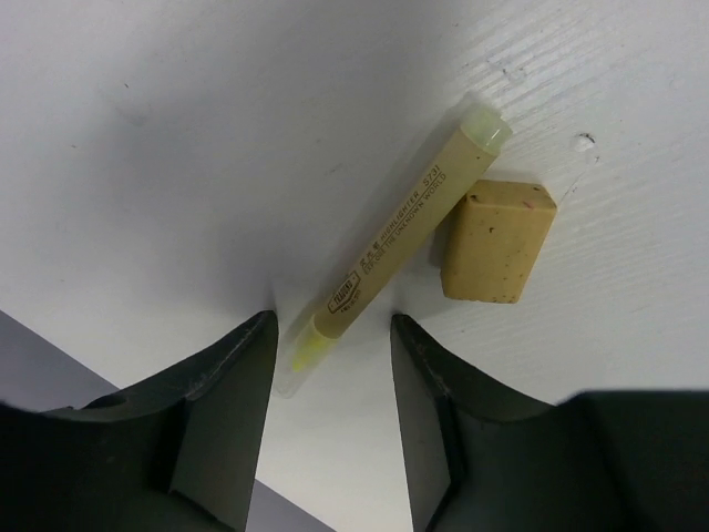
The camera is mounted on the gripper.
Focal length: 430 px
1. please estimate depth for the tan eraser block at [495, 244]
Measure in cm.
11.3 centimeters
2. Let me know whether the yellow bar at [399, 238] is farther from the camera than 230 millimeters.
No
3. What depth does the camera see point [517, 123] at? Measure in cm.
10.3 centimeters
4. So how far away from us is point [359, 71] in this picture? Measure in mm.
97 millimeters
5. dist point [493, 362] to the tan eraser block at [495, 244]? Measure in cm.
6.6 centimeters
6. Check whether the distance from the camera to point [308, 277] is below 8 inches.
Yes
